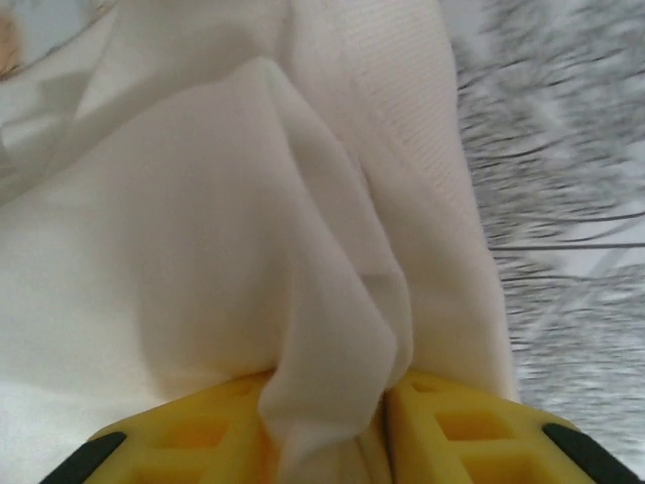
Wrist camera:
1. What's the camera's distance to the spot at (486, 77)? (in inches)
Roughly 3.2 in
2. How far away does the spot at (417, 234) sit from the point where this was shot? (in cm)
Roughly 8.2 cm
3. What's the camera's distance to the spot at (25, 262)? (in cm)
Roughly 11.5 cm
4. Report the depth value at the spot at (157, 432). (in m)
Roughly 0.066 m
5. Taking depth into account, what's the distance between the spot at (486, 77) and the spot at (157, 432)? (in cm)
Roughly 9.1 cm
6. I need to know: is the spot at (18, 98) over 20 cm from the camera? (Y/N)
N
